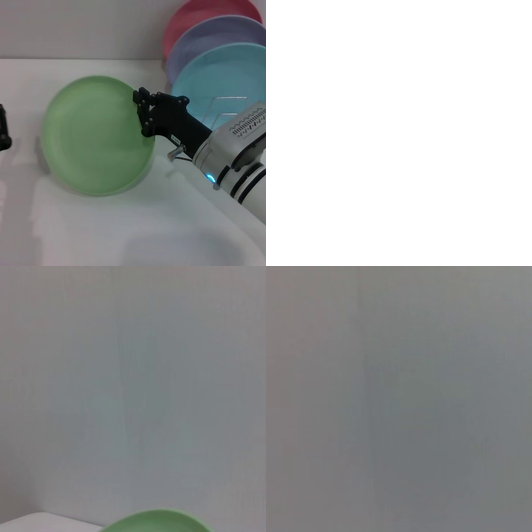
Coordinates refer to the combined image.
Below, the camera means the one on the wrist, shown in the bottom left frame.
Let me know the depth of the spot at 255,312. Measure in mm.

405

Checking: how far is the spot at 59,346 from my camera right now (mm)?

604

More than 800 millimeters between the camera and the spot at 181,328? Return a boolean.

false

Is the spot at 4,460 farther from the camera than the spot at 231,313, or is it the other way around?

spot at 4,460

